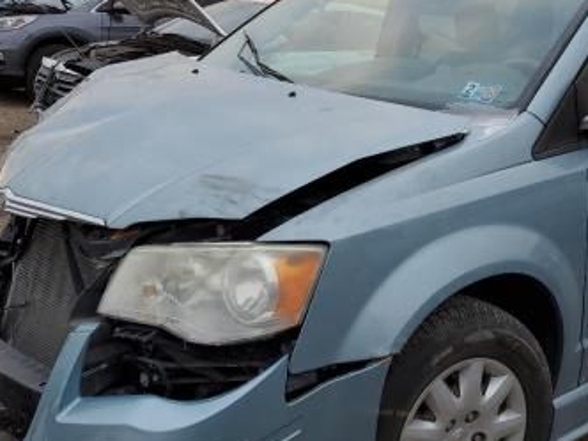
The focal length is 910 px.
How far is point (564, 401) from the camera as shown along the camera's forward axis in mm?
2773

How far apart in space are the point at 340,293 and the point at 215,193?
0.39 m

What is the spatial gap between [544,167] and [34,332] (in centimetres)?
151

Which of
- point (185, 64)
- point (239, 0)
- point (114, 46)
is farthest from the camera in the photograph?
point (239, 0)

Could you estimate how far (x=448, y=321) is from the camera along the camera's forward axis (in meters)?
2.37

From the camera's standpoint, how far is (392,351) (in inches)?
87.0

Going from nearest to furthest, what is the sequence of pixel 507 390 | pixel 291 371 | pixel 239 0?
pixel 291 371 → pixel 507 390 → pixel 239 0

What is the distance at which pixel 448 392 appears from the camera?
7.87 ft

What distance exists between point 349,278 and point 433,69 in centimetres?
109

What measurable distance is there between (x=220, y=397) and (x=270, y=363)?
13 centimetres

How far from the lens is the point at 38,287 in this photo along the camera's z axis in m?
2.62

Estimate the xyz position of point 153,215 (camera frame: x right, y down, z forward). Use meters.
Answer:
(-0.34, -0.01, 2.21)

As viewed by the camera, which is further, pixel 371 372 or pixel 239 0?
pixel 239 0

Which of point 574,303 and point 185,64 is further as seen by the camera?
point 185,64

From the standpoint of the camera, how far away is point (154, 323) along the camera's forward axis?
6.99 ft

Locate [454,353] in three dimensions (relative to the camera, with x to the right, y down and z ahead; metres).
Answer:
(0.42, 0.35, 2.36)

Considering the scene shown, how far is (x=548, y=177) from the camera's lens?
8.41 ft

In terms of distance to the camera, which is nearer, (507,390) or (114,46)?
(507,390)

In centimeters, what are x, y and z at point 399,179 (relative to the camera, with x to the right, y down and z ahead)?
(27, -10, 231)

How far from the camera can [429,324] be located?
2.34 meters

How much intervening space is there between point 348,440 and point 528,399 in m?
0.67

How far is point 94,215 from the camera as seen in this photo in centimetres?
227

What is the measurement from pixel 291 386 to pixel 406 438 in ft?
1.44
